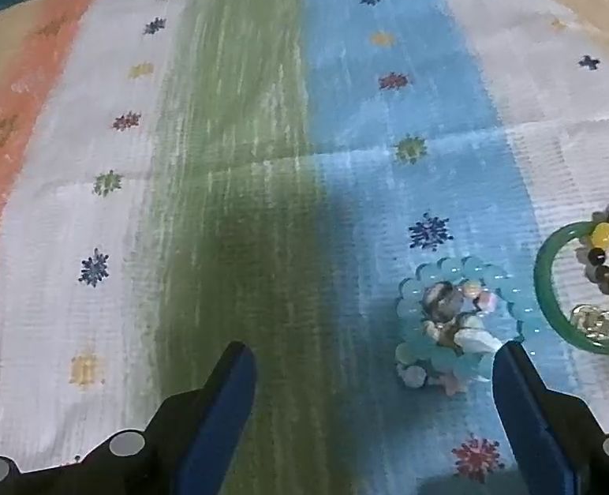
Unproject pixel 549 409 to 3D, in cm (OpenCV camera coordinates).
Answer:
(4.7, 3.3, 8.3)

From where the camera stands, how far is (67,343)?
0.237m

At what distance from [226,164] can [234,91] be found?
0.215ft

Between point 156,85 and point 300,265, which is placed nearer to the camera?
point 300,265

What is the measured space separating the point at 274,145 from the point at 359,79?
0.076 m

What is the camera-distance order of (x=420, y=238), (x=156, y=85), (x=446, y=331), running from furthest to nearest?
(x=156, y=85)
(x=420, y=238)
(x=446, y=331)

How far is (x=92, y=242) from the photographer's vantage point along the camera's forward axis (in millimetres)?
266

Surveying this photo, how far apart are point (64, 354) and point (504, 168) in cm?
26.3

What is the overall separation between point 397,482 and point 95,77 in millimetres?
356

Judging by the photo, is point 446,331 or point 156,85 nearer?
point 446,331

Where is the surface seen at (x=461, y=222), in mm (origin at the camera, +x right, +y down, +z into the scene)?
(81, -13, 242)

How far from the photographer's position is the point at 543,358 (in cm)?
19.9

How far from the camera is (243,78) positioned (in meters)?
0.324

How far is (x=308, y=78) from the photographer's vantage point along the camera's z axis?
31.4cm

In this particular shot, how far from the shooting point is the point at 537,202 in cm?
23.9

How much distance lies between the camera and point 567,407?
0.271ft

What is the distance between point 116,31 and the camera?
0.384 m

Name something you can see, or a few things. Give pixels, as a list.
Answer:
- green bangle (598, 293)
- light-blue bead bracelet (460, 320)
